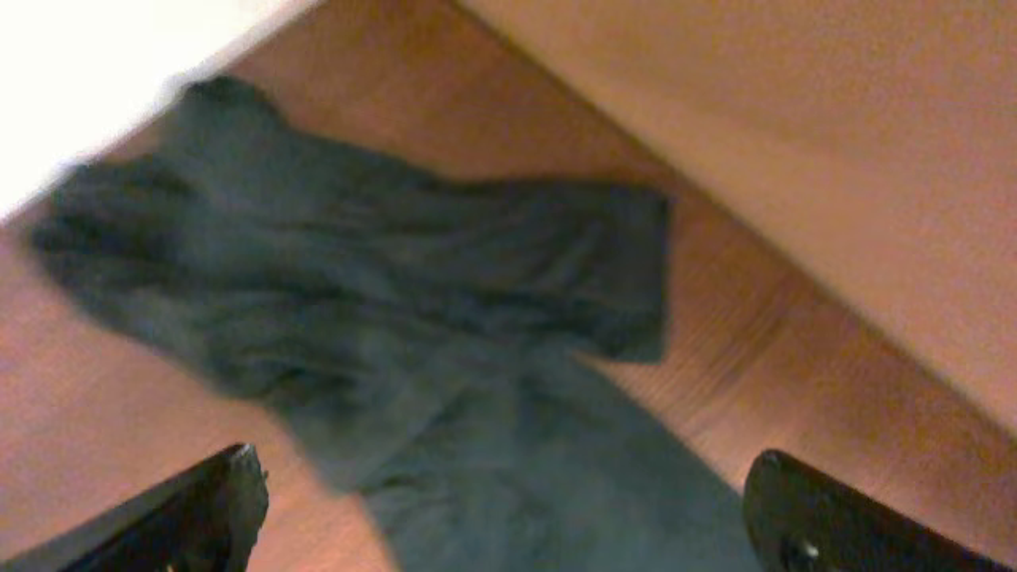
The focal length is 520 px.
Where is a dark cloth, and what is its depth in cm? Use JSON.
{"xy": [383, 296], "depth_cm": 31.8}
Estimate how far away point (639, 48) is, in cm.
29.2
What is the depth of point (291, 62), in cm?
38.5
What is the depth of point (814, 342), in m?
0.299
